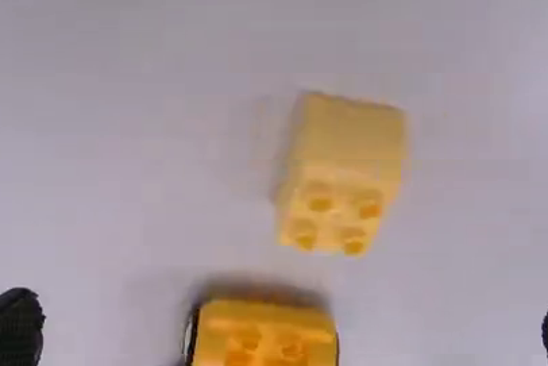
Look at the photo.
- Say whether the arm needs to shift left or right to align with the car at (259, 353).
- left
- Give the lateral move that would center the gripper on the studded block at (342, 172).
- right: 0.5 inches
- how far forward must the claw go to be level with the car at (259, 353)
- 2.8 inches
